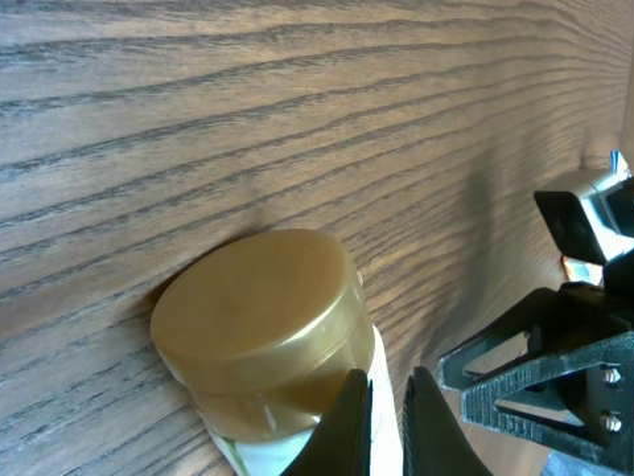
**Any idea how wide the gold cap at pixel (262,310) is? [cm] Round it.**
I'd estimate 5 cm.

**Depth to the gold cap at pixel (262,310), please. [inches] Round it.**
About 4 in.

